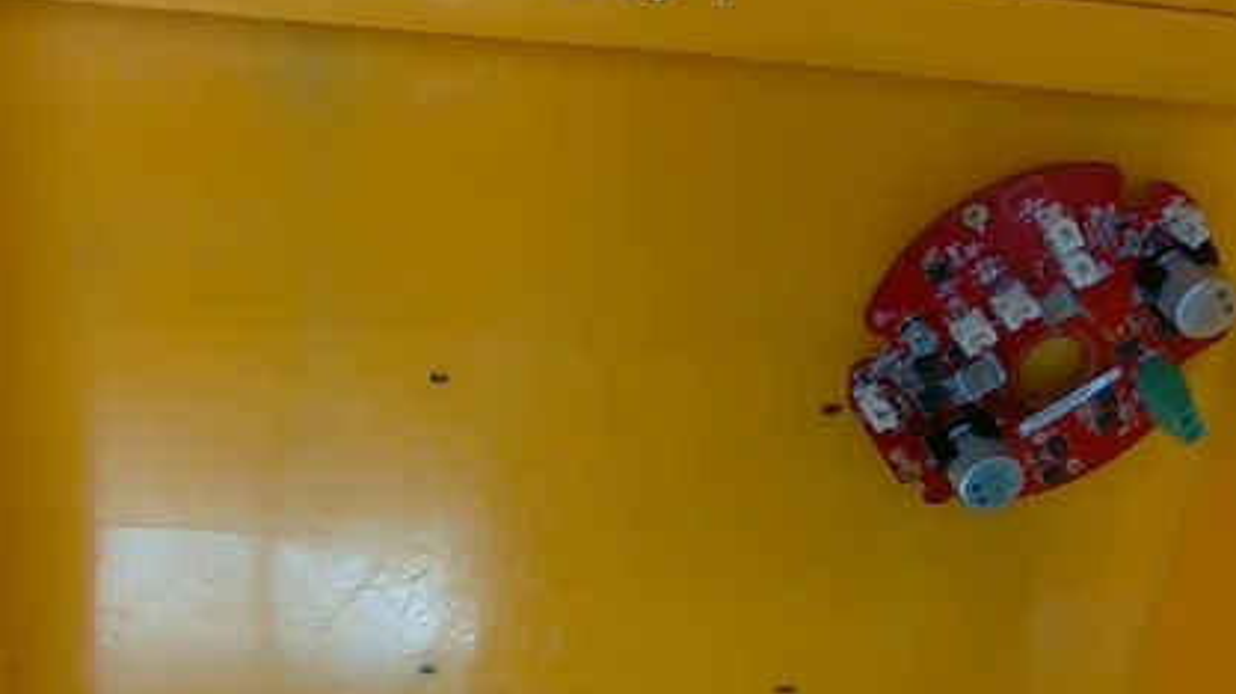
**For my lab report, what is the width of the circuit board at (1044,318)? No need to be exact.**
The width of the circuit board at (1044,318) is 9 centimeters.

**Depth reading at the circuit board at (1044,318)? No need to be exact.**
The circuit board at (1044,318) lies at roughly 27 centimeters from the camera.

